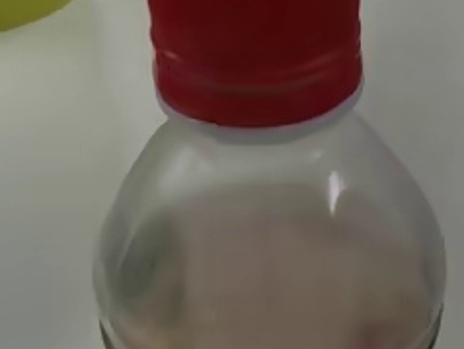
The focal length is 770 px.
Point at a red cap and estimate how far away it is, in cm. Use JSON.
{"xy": [236, 12], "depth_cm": 9.7}
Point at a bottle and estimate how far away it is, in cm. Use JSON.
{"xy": [270, 309], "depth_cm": 12.0}
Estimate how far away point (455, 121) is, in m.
0.445
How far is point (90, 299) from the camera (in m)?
0.345
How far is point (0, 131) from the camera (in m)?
0.443
